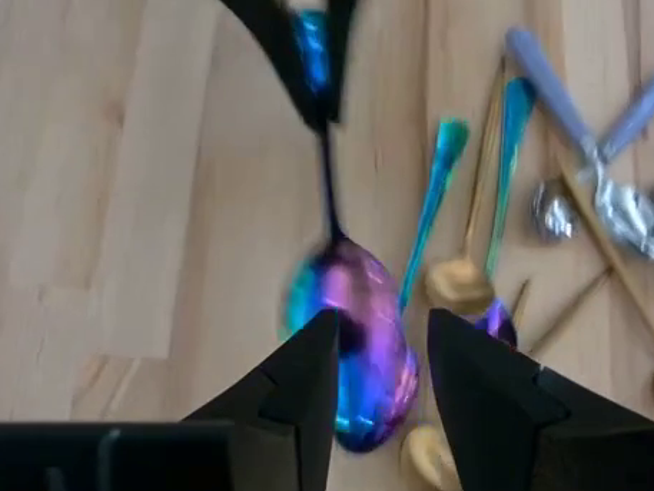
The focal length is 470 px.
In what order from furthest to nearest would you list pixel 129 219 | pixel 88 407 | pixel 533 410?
pixel 129 219, pixel 88 407, pixel 533 410

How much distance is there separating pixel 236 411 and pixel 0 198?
0.902 ft

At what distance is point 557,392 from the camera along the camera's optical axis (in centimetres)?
6.6

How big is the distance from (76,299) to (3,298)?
39mm

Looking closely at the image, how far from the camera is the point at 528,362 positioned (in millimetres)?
77

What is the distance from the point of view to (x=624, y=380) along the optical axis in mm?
257

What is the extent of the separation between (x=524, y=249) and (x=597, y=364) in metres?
0.077

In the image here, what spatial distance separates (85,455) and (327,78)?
182 mm

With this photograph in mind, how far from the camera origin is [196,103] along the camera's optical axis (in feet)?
0.939

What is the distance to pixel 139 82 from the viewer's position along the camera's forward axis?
0.944 feet

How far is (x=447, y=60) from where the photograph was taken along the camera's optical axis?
0.299 m

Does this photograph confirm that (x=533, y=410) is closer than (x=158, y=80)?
Yes

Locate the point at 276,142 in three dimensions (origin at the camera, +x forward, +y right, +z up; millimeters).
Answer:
(282, -30, 62)

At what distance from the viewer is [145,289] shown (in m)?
0.260

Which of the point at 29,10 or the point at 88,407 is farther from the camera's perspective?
the point at 29,10

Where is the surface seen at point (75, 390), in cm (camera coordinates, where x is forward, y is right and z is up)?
(24.7, -13.2, -7.6)

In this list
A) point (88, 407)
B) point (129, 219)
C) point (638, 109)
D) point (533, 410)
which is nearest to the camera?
point (533, 410)

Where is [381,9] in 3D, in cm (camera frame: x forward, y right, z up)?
(30.6, 3.6, 15.6)

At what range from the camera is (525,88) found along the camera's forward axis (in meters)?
0.296

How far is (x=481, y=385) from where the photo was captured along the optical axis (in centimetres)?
7.6

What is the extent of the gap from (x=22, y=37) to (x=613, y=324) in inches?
15.62

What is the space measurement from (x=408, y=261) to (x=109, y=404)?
0.179 metres

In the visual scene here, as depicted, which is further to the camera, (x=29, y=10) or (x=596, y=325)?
(x=29, y=10)
